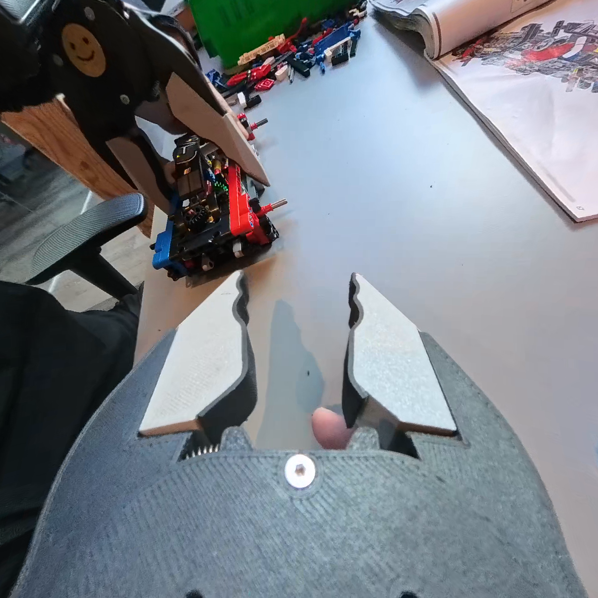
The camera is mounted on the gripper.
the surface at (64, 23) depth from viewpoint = 16.1 centimetres.
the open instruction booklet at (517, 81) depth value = 21.2 centimetres.
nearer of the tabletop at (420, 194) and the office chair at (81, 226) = The tabletop.
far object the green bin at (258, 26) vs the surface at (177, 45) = The green bin at (258, 26).
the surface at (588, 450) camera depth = 10.7 centimetres.
